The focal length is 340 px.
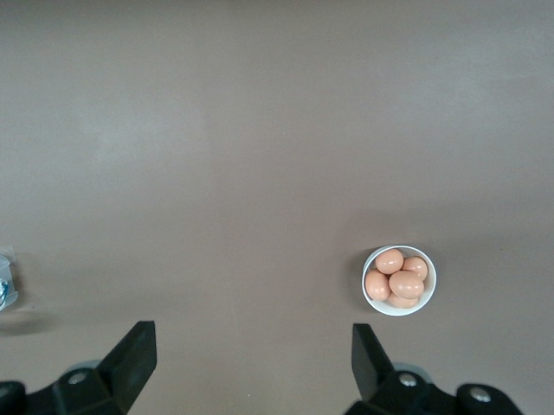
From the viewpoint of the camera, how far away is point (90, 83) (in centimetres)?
53.9

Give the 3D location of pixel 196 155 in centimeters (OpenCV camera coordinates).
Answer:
(-13.7, -8.9, 55.4)

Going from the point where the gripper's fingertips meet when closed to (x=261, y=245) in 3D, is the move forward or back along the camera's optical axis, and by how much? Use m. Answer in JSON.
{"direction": "forward", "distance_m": 0.413}

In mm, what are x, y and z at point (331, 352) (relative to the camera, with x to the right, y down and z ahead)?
(96, 260, 604)

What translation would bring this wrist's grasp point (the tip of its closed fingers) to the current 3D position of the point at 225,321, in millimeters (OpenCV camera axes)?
(-86, 142, 437)

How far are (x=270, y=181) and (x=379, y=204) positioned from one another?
0.611ft

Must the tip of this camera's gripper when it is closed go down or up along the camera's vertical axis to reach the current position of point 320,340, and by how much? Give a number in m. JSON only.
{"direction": "down", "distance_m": 0.177}

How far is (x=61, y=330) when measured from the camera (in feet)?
2.01

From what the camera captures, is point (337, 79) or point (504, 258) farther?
point (504, 258)

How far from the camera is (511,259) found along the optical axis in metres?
0.57

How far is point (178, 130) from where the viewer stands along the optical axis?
1.800 ft

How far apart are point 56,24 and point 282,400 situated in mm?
751

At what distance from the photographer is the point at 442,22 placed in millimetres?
512

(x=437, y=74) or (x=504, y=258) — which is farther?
(x=504, y=258)

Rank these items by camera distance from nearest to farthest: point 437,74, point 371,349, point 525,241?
point 371,349, point 437,74, point 525,241

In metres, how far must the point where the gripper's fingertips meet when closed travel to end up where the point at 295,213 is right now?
0.41

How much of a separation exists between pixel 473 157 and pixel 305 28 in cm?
34.2

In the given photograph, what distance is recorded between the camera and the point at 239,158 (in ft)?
1.82

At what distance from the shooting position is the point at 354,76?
528mm

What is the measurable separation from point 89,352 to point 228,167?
0.43 metres

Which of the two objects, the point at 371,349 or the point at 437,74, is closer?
the point at 371,349

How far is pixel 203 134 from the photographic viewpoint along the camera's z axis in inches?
21.58

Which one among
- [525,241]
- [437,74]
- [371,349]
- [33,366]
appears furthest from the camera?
[33,366]

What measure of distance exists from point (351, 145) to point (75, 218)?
487mm

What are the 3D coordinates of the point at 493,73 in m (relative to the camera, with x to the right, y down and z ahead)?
(0.338, -0.214, 0.522)

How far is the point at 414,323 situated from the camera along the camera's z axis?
1.941ft

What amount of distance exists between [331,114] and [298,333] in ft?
1.26
